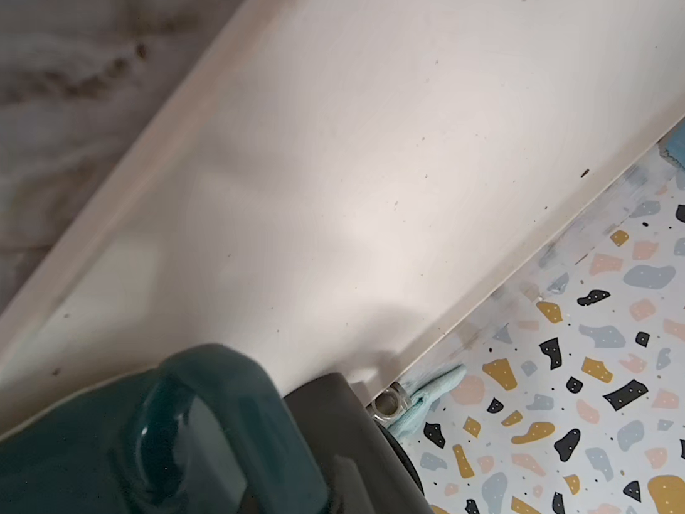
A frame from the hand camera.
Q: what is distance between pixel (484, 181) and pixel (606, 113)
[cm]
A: Estimated: 8.9 cm.
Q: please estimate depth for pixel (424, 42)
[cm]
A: 8.9 cm, roughly.
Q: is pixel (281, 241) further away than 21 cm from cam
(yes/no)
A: No
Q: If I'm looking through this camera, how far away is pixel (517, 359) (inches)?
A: 28.7 in.
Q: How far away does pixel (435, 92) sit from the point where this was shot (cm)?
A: Estimated at 10.4 cm.
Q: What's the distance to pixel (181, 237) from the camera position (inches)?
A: It's about 3.5 in away.
